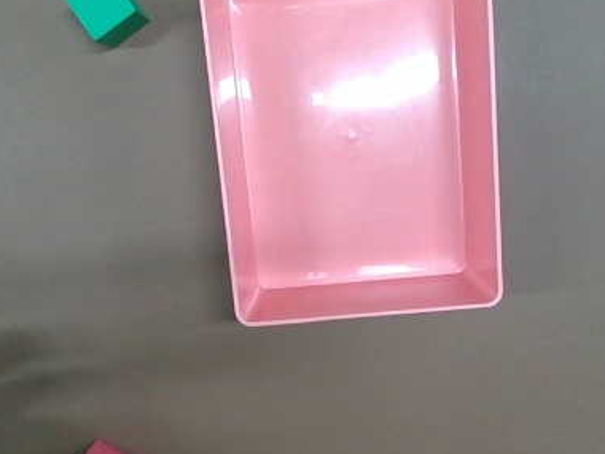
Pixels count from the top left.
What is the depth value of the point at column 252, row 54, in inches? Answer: 24.4 inches
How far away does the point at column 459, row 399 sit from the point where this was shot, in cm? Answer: 66.5 centimetres
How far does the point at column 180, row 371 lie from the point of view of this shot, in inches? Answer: 26.5 inches
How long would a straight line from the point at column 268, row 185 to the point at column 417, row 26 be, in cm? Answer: 21.3 centimetres
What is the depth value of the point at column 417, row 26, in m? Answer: 0.607 metres
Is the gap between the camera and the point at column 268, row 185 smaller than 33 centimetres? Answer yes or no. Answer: No
